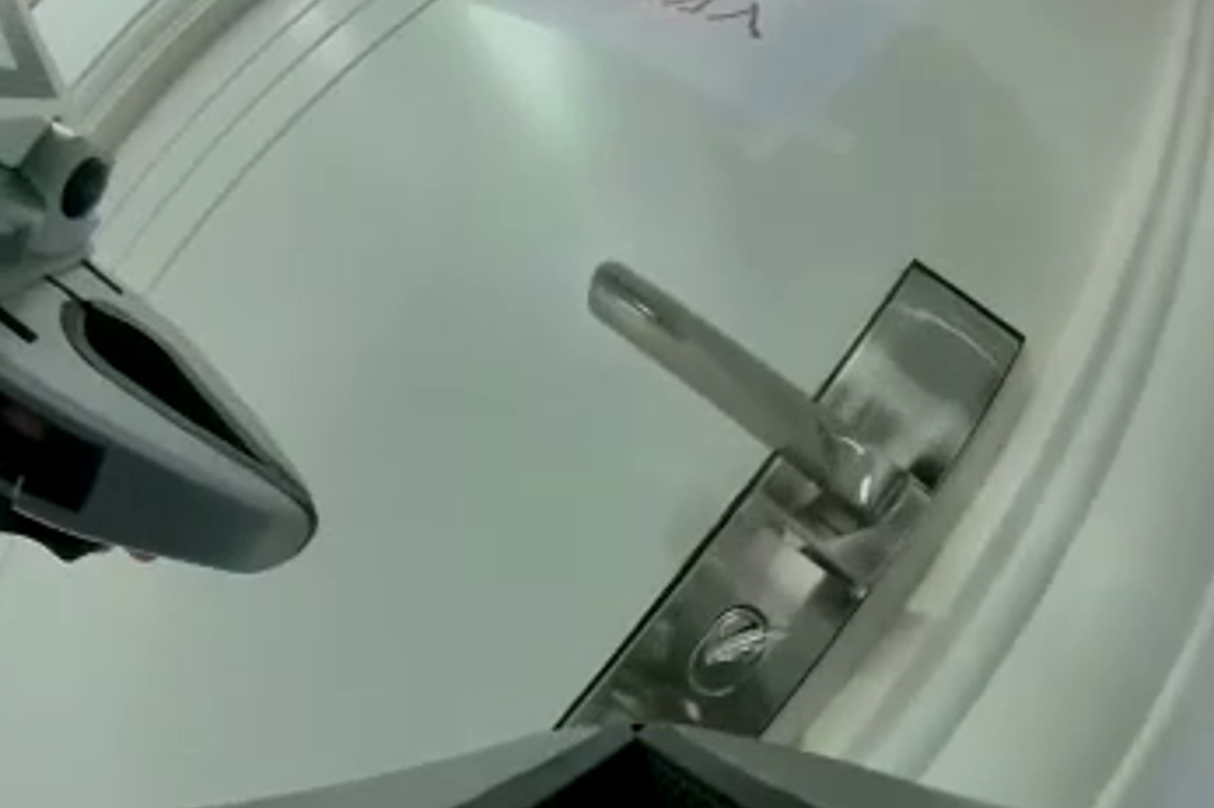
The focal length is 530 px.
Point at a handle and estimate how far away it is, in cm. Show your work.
Location: (718, 386)
Edge pixels: (593, 277), (855, 470)
Apparent size = √((855 - 593)² + (470 - 277)²) = 325 px
Actual size ≈ 11.1 cm
Depth = focal length · actual size / apparent size = 530 · 11.1 / 325 = 18.1 cm
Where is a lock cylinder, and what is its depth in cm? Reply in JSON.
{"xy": [732, 641], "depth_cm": 20.7}
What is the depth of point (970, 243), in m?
0.24
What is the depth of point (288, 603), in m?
0.25
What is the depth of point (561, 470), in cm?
24.3
